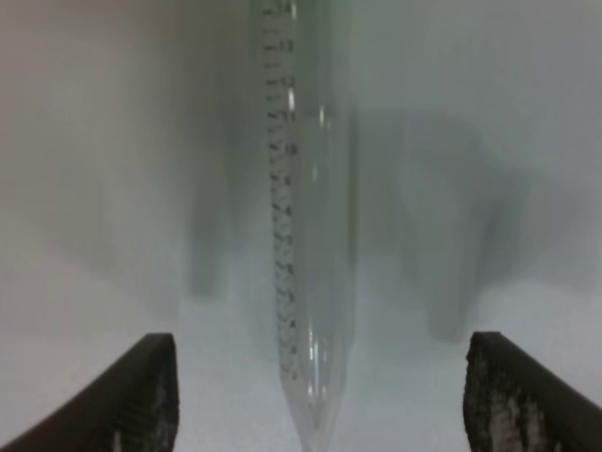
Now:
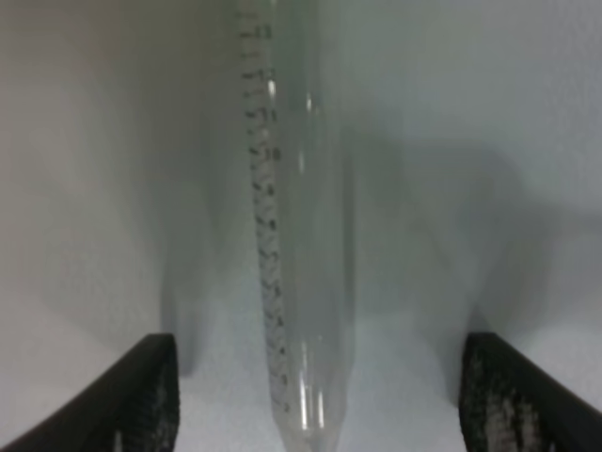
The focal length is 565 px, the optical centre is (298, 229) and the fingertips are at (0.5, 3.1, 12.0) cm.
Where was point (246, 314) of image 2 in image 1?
[258, 280]
